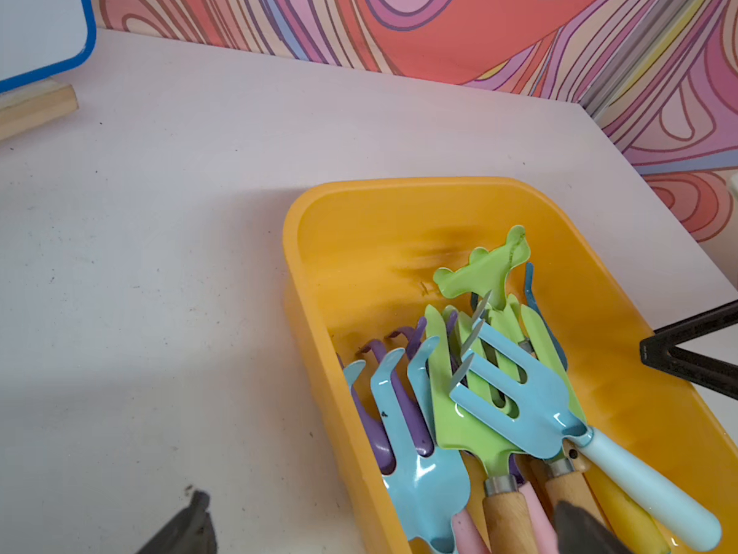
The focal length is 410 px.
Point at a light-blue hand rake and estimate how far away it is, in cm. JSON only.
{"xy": [522, 395], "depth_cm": 26.1}
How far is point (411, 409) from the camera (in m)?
0.23
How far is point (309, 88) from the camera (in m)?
0.42
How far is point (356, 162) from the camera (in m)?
0.39
